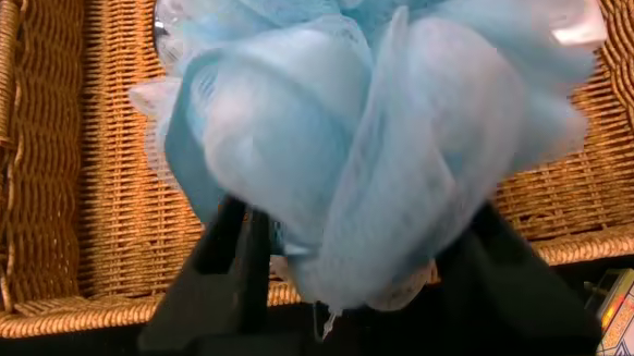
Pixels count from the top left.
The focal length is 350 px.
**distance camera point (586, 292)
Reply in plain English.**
Point (586, 292) sits about 8.6 in away.

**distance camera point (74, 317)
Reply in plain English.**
Point (74, 317) sits about 6.7 in away.

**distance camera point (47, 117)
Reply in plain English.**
Point (47, 117) sits about 8.9 in away.

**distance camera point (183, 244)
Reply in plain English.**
Point (183, 244) sits about 9.2 in away.

